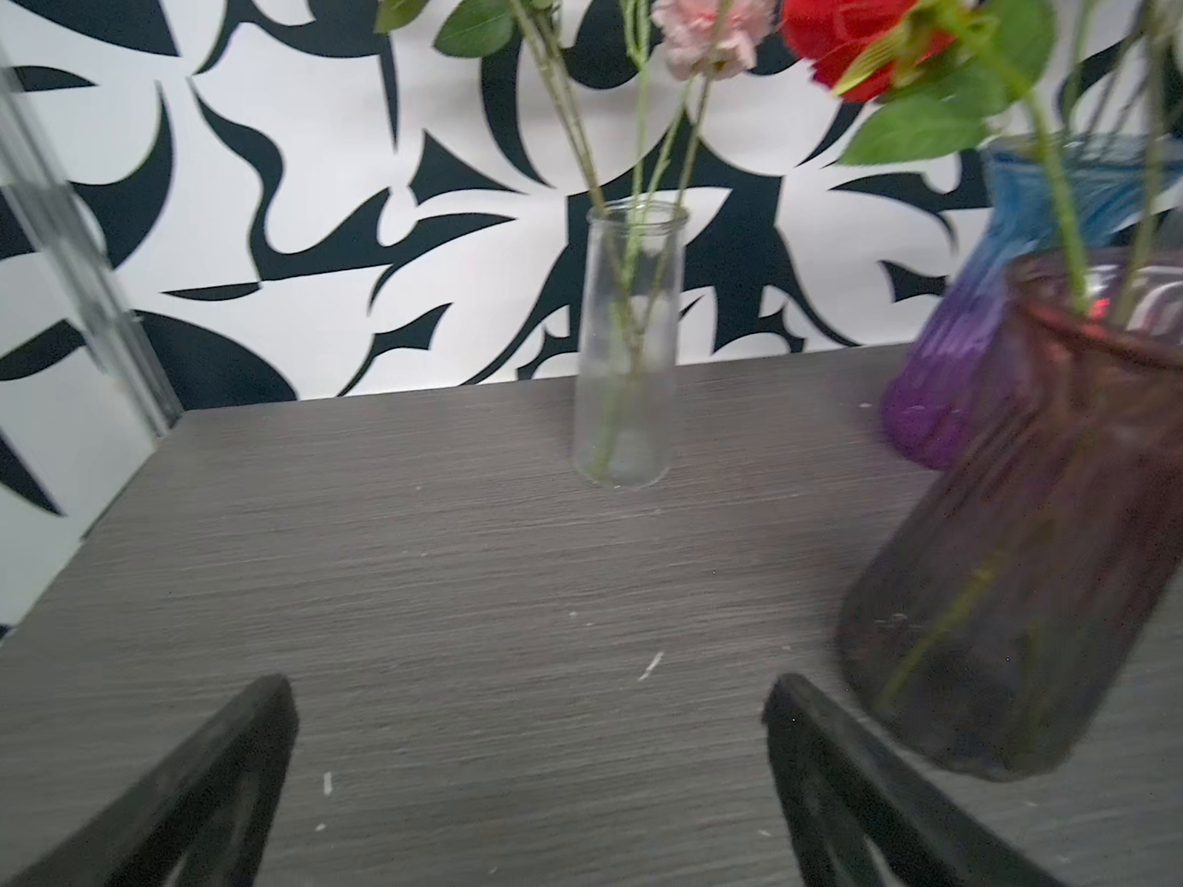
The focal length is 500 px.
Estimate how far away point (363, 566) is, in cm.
37.5
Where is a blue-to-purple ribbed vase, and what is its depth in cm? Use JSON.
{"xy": [927, 397], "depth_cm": 40.6}
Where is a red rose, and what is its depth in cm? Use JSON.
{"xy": [839, 43], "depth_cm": 25.1}
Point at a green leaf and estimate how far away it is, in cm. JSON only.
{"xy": [917, 126], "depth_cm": 22.2}
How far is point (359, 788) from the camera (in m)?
0.259
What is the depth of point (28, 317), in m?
0.451
